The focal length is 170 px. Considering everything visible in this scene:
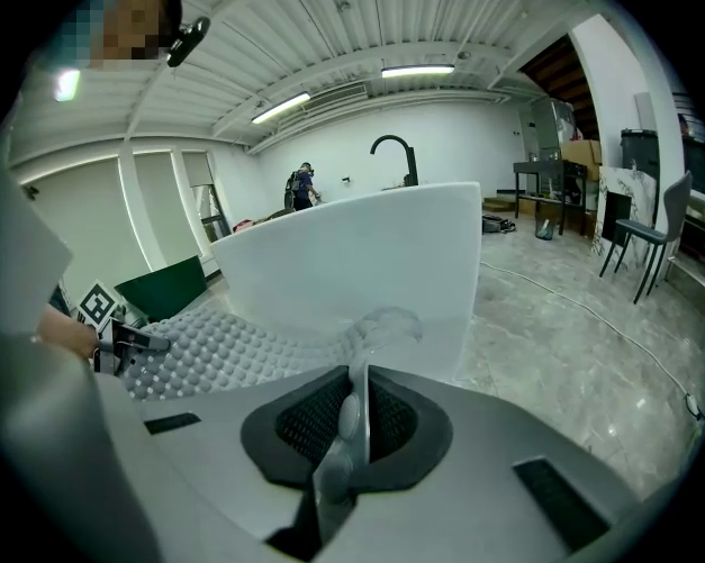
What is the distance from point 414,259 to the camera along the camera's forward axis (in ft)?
1.006

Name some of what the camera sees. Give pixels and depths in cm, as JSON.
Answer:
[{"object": "bathtub", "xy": [356, 266], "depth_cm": 33.9}]

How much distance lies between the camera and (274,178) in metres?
3.868

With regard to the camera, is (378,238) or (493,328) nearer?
(378,238)

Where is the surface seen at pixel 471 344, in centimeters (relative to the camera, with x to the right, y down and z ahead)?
(45.9, 24.3, 55.4)

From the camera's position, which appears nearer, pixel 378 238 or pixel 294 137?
pixel 378 238

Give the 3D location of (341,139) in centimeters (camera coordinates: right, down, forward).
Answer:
(-25.5, -325.6, 322.3)

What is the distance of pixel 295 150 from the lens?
3.456 meters

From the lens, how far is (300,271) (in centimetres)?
37.4

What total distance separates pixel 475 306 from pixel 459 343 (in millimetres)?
472

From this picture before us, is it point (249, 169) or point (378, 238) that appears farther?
point (249, 169)

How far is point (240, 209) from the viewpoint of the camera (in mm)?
3297

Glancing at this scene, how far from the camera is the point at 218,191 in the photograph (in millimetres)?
2834

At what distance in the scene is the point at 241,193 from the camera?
328.9 cm

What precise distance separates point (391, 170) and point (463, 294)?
401.4 cm

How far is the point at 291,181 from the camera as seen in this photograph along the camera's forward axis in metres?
2.895

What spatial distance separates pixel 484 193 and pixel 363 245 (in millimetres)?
4656

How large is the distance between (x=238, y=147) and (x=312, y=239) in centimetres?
495.5
